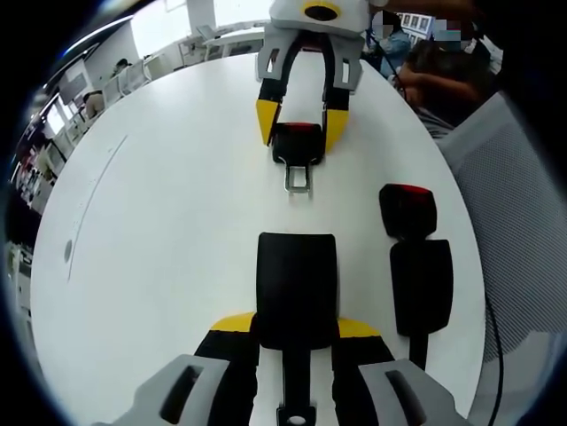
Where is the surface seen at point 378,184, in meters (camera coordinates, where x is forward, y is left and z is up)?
(0.175, -0.090, 0.042)

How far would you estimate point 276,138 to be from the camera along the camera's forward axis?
17.5cm

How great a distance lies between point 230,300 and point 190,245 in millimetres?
59

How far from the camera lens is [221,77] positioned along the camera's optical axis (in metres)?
0.297

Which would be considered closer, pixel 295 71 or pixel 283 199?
pixel 283 199

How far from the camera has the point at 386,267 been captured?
0.142 m

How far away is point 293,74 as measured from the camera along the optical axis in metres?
0.288

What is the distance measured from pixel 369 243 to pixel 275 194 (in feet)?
0.306

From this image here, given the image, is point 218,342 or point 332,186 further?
point 332,186

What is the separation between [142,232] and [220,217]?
9.2 centimetres

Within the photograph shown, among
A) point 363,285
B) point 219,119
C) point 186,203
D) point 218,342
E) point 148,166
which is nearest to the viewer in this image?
point 218,342

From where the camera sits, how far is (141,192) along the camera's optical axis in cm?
16.8

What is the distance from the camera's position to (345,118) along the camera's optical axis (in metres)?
0.160

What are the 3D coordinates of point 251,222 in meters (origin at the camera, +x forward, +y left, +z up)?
(0.155, 0.034, 0.003)

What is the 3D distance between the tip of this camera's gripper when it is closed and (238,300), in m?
0.045

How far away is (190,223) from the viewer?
0.504 ft

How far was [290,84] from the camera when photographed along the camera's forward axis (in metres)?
0.264

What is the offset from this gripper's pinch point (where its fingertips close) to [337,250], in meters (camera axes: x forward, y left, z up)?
(0.031, -0.034, 0.038)

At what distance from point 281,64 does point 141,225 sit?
21.4 centimetres

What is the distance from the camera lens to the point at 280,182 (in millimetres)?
172

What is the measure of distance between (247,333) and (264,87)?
19.9 cm

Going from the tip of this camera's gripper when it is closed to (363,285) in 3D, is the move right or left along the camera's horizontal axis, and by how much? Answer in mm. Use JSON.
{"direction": "right", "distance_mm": 54}

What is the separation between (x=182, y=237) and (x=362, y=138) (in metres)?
0.226

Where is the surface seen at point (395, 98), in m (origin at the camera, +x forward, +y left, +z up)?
(0.270, -0.210, 0.256)

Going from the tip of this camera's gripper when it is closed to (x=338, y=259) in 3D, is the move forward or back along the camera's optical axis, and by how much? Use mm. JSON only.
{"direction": "forward", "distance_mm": 29}

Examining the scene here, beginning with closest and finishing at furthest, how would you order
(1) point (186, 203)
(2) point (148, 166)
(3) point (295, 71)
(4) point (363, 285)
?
(4) point (363, 285) < (1) point (186, 203) < (2) point (148, 166) < (3) point (295, 71)
